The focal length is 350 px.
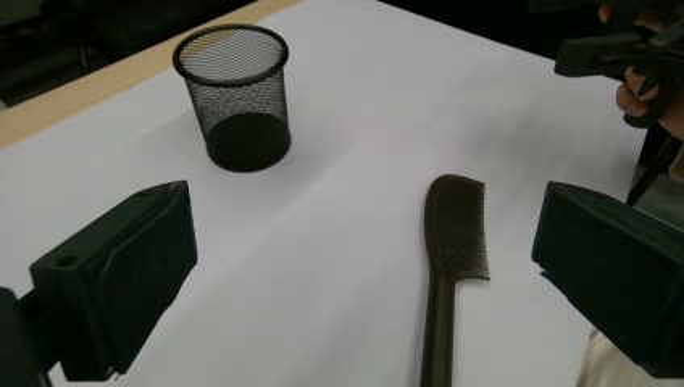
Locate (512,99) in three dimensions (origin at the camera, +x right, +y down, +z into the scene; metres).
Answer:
(0.205, -0.114, 0.419)

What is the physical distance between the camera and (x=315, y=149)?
0.351 m

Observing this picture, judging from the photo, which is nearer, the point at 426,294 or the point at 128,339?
the point at 128,339

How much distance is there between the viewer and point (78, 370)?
0.202 feet

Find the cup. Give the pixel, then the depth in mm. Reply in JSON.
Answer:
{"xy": [234, 97], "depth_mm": 263}

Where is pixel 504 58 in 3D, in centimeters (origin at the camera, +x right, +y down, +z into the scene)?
(22.2, -18.5, 47.7)

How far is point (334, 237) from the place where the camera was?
0.287m

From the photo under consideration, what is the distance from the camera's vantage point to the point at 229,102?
0.266 m

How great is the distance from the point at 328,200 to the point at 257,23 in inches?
13.31

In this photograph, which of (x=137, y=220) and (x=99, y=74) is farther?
(x=99, y=74)

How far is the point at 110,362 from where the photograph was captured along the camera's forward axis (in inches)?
2.48

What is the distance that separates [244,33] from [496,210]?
0.271 meters

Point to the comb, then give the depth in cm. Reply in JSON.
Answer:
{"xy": [455, 242], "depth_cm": 28.1}

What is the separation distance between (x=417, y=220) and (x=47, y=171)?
0.337m

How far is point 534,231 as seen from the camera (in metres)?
0.299

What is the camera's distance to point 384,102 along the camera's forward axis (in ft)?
1.325

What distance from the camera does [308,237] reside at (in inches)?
11.26

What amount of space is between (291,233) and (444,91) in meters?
0.265

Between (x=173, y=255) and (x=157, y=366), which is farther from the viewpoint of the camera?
(x=157, y=366)
